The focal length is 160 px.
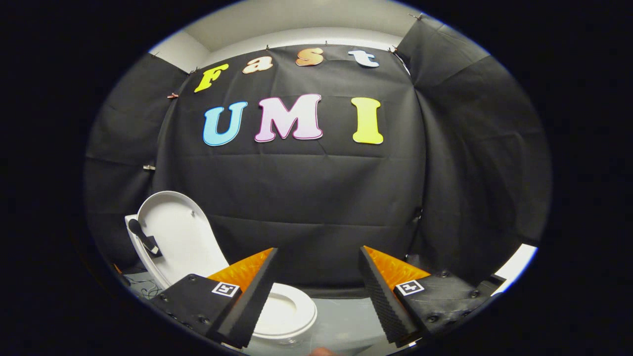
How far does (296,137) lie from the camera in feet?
2.549

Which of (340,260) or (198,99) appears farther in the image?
(198,99)

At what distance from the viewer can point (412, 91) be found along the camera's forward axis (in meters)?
0.809

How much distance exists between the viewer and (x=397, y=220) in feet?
2.375

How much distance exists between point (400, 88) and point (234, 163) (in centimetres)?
117.5

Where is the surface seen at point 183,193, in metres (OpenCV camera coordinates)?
(-0.904, 0.065, 0.786)

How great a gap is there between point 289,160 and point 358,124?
417 mm

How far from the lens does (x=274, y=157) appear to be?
2.533 ft

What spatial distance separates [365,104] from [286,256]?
1.033 meters

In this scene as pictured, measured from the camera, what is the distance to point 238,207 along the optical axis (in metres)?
0.753

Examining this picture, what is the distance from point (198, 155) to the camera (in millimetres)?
801

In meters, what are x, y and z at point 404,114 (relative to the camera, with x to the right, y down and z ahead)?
(0.496, -0.474, 0.780)

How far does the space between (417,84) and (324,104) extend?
2.604ft

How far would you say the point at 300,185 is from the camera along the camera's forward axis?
0.752m

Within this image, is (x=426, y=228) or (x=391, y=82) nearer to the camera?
(x=426, y=228)

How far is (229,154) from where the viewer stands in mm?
791

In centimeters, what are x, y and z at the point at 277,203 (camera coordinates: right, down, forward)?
(-20.7, 10.3, 74.8)

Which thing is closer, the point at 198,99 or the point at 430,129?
the point at 430,129

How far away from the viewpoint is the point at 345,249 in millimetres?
720

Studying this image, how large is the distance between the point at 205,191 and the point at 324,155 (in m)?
0.719

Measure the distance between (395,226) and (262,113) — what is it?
1.003m
